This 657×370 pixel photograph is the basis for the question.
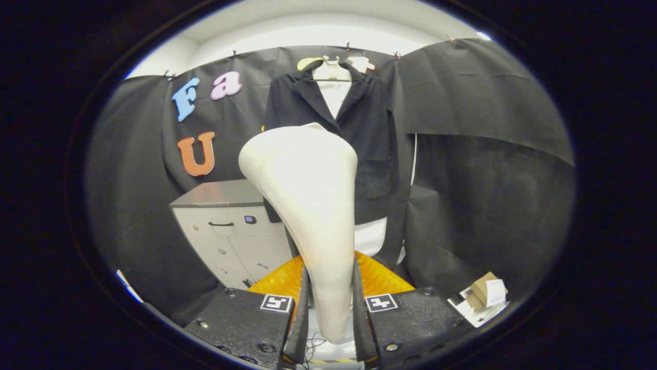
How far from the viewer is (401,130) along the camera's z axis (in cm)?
91.6

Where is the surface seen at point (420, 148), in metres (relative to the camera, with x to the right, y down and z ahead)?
(0.523, -0.262, 0.869)

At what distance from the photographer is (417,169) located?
3.042ft

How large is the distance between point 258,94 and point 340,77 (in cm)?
50.8

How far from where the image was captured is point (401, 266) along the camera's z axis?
1127 millimetres

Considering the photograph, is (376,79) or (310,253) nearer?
(310,253)

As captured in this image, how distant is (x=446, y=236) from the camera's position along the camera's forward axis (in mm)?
747

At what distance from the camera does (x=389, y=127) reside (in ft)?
1.587

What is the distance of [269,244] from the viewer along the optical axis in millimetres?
481

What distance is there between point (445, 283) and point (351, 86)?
119.1cm

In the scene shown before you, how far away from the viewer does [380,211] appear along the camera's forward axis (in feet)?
1.547

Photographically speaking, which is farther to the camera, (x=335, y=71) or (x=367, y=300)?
(x=335, y=71)

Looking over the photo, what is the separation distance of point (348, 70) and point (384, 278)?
1.915 ft

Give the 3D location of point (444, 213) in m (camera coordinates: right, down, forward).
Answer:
(0.628, 0.168, 0.767)

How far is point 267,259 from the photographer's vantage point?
19.79 inches

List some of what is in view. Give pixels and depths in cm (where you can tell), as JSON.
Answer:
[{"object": "white shirt", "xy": [333, 97], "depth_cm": 41.4}, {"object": "dark jacket", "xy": [369, 133], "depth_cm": 43.0}, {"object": "grey cabinet", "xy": [226, 231], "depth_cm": 43.8}, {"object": "garment steamer", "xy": [308, 205]}, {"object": "hanger", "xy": [331, 72]}]

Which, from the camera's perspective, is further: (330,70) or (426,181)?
(426,181)

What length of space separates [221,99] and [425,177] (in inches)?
49.70
